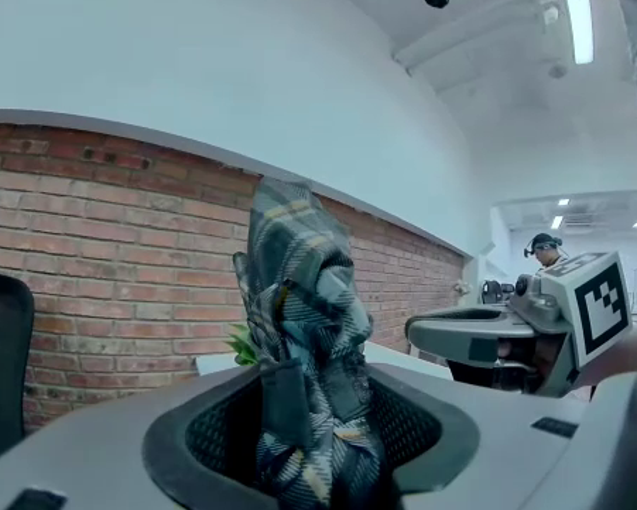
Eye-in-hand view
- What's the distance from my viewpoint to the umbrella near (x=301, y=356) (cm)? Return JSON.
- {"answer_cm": 9.2}
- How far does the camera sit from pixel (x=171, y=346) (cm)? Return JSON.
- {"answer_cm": 59.9}
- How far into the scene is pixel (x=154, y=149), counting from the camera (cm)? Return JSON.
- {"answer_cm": 57.5}
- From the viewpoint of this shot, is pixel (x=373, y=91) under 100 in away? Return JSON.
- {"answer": true}
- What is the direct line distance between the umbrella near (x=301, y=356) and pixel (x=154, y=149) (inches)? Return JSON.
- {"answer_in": 33.0}
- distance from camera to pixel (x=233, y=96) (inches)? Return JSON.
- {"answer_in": 23.9}
